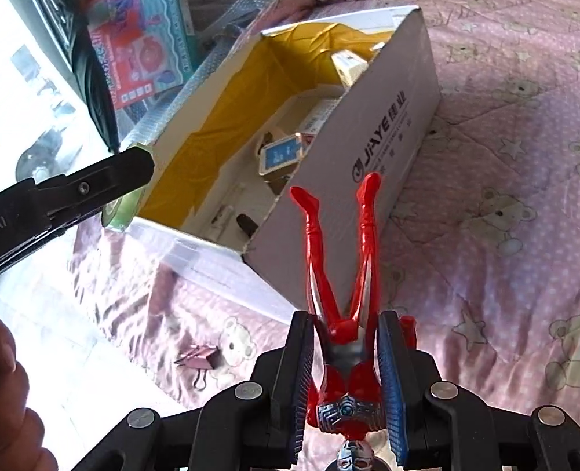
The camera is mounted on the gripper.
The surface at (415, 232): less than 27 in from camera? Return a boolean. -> true
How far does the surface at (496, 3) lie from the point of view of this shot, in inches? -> around 17.2 in
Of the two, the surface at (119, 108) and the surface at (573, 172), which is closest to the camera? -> the surface at (573, 172)
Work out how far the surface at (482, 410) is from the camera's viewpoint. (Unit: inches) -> around 2.5 in
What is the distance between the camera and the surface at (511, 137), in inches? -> around 11.4 in
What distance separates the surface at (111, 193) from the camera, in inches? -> around 5.4 in
